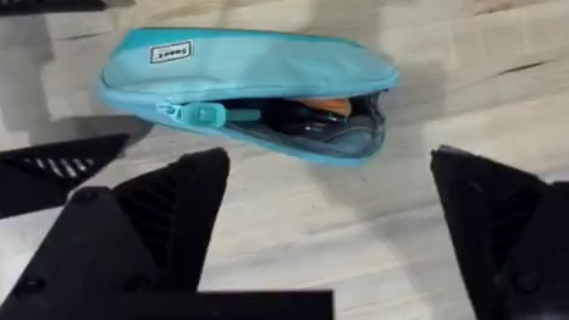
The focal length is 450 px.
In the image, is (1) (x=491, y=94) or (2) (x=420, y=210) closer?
(1) (x=491, y=94)

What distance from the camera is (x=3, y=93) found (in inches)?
15.96

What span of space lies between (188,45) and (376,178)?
215 millimetres

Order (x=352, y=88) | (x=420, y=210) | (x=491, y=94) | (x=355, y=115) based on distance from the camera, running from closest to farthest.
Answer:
(x=352, y=88)
(x=355, y=115)
(x=491, y=94)
(x=420, y=210)

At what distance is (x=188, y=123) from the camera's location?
31.5 cm

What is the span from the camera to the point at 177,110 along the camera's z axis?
0.312 m

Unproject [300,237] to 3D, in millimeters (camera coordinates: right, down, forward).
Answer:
(17, 77, 451)

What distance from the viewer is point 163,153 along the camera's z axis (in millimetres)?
424

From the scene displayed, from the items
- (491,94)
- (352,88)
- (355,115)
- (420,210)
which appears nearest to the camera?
(352,88)

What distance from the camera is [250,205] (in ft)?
1.445

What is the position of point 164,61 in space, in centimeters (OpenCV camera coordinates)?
(-9.3, -7.7, 35.4)

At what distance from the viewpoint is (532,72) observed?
1.359 ft

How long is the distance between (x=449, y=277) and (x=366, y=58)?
0.263 m

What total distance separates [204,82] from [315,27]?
13.2 centimetres

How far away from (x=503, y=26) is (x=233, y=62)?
26.0 centimetres

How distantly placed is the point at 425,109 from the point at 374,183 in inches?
3.49

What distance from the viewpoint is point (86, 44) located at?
0.396 meters

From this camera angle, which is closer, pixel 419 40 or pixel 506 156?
pixel 419 40

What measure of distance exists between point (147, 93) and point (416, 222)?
28.9cm

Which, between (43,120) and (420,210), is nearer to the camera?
(43,120)

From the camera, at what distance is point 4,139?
1.365ft

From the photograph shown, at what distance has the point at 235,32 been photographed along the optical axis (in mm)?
371

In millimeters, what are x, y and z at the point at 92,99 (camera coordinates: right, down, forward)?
(-169, -54, 409)
